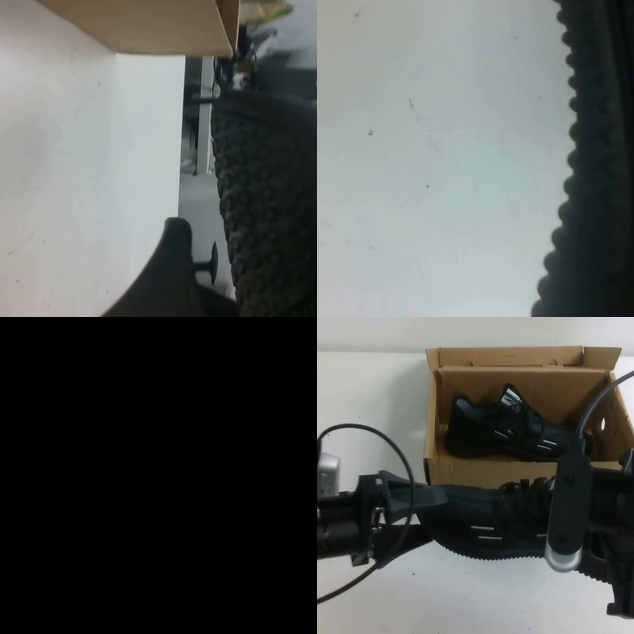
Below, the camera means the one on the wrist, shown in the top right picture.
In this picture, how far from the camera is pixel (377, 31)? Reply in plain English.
That's 292 millimeters.

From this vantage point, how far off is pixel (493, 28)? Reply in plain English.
Close to 312 millimeters.

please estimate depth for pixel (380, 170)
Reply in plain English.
It's 295 millimeters away.

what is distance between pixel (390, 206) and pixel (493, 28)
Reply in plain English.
Straight line: 105 millimeters.

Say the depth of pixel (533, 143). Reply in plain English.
Roughly 321 millimeters.

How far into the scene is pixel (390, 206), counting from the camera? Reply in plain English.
Roughly 297 millimeters from the viewpoint.

